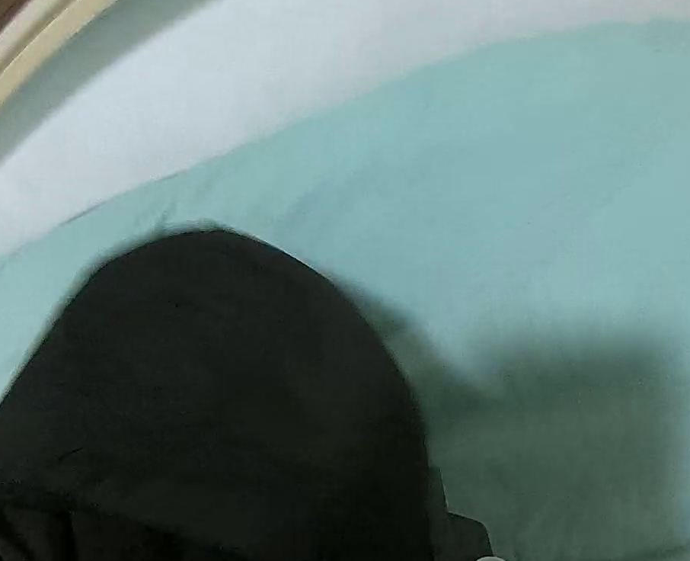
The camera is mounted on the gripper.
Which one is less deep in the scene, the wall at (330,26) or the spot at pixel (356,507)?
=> spot at pixel (356,507)
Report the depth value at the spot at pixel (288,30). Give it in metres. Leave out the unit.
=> 0.368
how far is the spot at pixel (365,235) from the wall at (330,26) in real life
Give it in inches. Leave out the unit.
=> 9.0
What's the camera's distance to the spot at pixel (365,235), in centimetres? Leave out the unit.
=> 25.4
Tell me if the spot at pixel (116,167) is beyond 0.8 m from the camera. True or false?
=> false
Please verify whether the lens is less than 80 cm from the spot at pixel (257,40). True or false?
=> true
